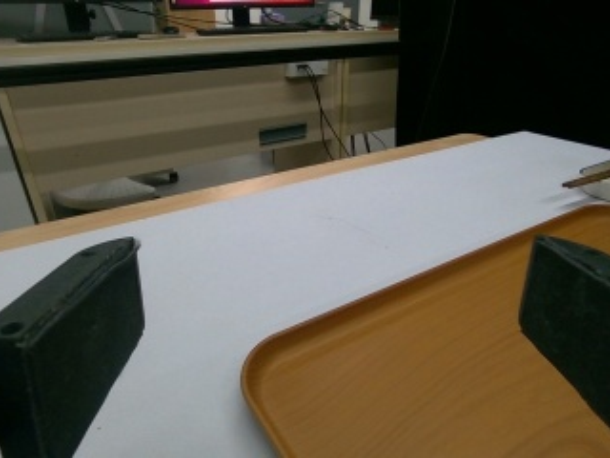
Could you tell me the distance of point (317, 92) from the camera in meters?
1.594

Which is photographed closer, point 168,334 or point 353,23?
point 168,334

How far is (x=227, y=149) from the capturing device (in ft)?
4.936

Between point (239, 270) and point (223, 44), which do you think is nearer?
point (239, 270)

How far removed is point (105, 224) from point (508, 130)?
3.975ft

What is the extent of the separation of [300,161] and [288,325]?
1.746 metres

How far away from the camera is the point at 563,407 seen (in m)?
0.199

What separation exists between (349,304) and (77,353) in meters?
0.198

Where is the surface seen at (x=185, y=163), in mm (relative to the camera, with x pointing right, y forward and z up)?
(-422, 1441, 232)

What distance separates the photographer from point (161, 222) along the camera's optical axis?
1.267ft

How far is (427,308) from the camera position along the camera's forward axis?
0.877 feet

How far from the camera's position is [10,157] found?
1.121 metres

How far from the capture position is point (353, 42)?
1294mm

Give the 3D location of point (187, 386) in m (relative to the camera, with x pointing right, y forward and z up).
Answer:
(-0.061, 0.212, -0.082)

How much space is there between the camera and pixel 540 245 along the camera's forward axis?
8.8 cm

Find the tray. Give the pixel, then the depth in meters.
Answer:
(454,363), 0.224 meters

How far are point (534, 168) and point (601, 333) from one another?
0.503 metres

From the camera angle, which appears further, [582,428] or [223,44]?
[223,44]
